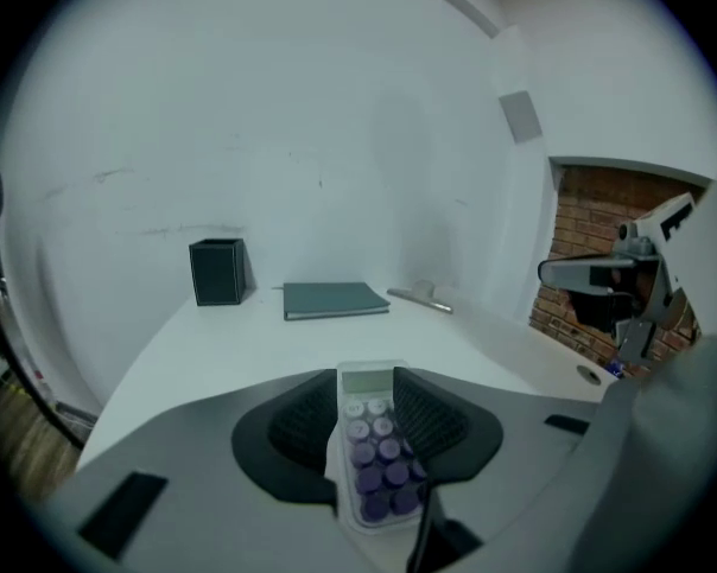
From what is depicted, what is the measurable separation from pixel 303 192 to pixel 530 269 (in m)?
1.00

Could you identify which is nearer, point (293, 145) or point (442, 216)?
point (293, 145)

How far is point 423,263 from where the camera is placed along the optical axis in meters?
0.58

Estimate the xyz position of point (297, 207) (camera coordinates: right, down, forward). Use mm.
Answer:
(-145, -187, 392)

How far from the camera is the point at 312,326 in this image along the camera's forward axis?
31.4 centimetres

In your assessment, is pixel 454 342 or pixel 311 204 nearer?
pixel 454 342

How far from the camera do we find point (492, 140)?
53.0cm

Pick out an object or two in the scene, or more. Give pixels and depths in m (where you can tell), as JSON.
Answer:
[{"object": "box", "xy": [217, 272], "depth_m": 0.298}, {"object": "calculator", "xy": [376, 462]}, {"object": "notebook", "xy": [332, 300], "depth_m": 0.385}]

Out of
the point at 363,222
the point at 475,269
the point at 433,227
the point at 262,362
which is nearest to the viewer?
the point at 262,362

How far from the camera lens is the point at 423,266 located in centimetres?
58.8

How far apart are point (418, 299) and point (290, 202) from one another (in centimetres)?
40.9

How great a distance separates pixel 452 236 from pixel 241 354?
27.45 inches

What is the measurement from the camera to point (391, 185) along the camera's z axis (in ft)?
1.48

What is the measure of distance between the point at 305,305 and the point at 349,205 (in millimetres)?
271

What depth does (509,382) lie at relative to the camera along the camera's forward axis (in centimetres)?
21.6

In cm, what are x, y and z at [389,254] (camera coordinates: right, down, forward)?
(9.4, -9.6, 52.5)

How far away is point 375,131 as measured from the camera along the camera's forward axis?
0.38 m

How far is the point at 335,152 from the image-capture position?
0.37 metres
